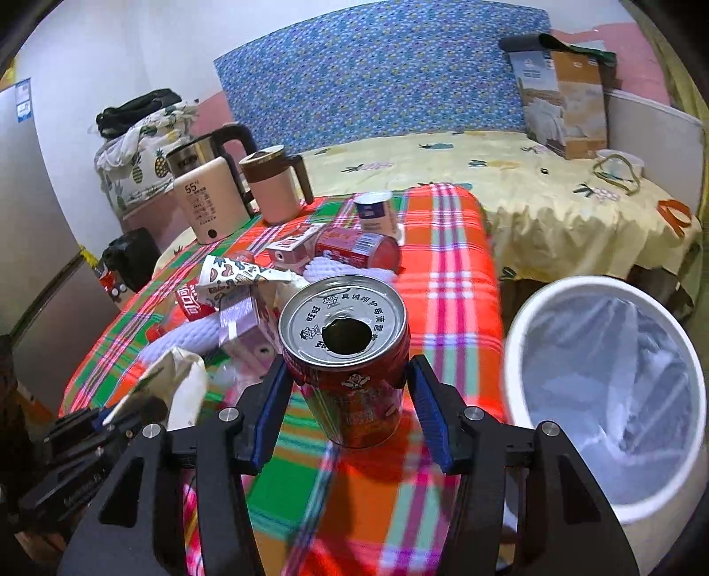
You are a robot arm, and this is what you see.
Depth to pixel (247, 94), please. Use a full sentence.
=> Measured from the camera, pixel (247, 94) is 1209 mm away.
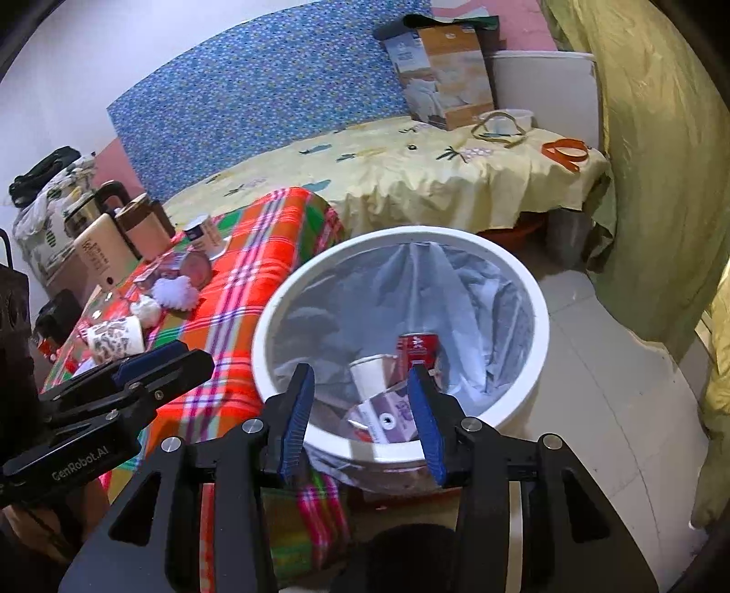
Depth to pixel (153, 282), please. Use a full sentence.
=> Measured from the camera, pixel (153, 282) is 348 mm away.
